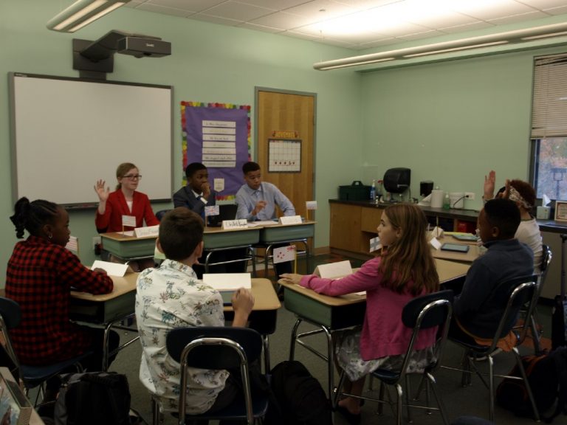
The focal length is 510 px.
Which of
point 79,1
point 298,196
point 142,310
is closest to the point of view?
point 142,310

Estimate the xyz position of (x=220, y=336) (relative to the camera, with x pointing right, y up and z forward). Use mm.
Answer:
(-218, -427, 1753)

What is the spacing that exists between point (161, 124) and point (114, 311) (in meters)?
3.22

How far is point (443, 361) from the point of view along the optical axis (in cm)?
358

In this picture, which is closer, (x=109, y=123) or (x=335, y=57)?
(x=109, y=123)

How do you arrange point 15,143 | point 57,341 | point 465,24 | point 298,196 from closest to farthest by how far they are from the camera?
1. point 57,341
2. point 15,143
3. point 465,24
4. point 298,196

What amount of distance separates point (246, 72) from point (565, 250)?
390cm

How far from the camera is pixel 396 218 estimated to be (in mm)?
2352

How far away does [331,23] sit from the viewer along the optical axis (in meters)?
5.63

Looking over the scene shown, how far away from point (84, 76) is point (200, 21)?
1485mm

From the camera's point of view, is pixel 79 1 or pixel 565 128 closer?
pixel 79 1

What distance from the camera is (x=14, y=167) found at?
4.55 m

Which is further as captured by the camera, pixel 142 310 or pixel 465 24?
pixel 465 24

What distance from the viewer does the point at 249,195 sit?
5.25m

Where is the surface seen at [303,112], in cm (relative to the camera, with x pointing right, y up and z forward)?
(27, 131, 667)

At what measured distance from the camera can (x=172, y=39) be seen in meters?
5.44

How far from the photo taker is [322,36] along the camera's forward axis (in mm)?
6281

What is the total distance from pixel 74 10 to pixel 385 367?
3240 mm

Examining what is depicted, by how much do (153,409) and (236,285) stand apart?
68 centimetres

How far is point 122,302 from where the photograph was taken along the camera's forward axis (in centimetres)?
258

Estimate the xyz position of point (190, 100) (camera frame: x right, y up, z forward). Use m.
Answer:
(-1.03, 1.24, 5.63)

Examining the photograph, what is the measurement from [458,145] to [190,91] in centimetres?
323

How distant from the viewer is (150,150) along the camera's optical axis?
5.34 m
